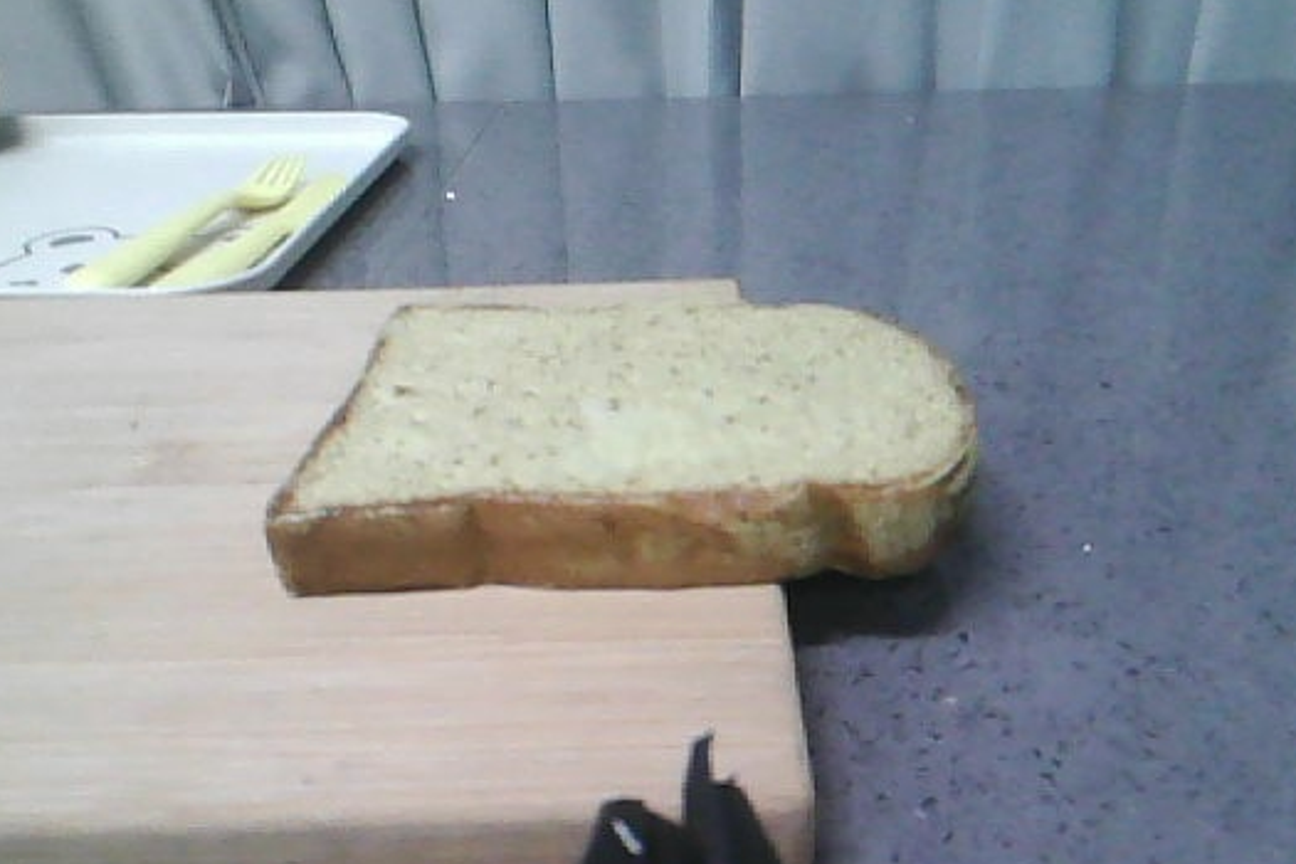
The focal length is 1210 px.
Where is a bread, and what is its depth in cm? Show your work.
Position in the image: (630, 445)
Edge pixels: (308, 451), (974, 438)
Apparent size = √((974 - 308)² + (451 - 438)²) = 666 px
True size ≈ 14.0 cm
Distance from the camera = focal length · true size / apparent size = 1210 · 14.0 / 666 = 25.4 cm
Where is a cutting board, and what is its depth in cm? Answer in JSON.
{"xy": [109, 707], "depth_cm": 21.5}
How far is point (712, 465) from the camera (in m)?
0.245
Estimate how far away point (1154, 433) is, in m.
0.331
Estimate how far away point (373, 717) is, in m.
0.211
